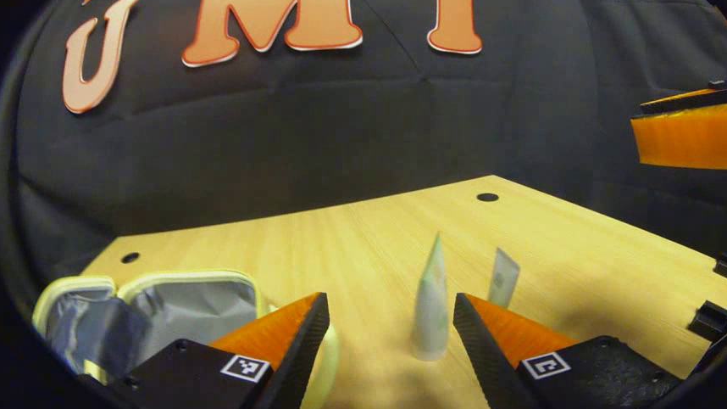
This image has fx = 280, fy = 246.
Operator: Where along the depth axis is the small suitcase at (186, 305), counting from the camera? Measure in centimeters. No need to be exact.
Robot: 29 centimeters.
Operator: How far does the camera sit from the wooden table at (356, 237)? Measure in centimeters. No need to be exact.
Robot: 51 centimeters.
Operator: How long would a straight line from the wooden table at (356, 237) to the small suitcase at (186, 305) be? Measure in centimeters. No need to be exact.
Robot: 33 centimeters.
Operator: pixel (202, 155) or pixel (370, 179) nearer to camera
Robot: Pixel (202, 155).
